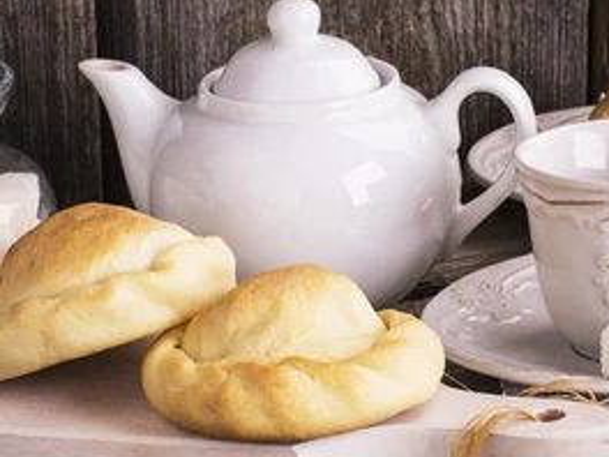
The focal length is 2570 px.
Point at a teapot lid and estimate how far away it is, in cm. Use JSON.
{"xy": [296, 61], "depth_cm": 109.1}
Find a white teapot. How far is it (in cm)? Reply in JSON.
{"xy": [307, 153], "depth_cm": 107.5}
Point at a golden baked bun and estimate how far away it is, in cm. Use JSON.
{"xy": [291, 361], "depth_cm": 95.9}
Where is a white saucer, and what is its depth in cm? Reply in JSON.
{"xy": [538, 354], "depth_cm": 106.8}
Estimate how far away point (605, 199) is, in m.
1.021
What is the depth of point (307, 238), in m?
1.078
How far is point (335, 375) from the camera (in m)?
0.957
